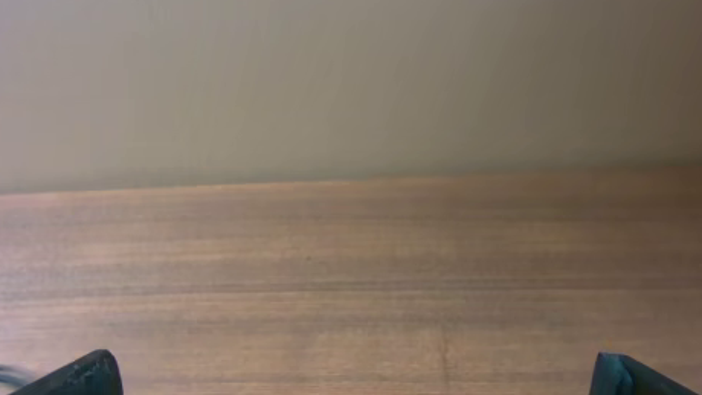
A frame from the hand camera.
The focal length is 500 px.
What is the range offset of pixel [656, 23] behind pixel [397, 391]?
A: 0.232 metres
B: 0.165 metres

A

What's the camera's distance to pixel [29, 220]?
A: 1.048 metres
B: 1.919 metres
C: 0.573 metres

C

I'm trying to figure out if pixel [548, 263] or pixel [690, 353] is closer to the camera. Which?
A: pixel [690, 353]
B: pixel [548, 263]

A

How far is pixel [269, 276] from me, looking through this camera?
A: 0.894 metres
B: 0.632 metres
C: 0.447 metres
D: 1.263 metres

C

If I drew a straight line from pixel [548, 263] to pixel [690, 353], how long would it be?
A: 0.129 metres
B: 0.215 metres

A

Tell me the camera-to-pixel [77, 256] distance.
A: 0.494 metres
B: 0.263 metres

A

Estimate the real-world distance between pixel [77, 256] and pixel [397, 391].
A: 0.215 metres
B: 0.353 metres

B

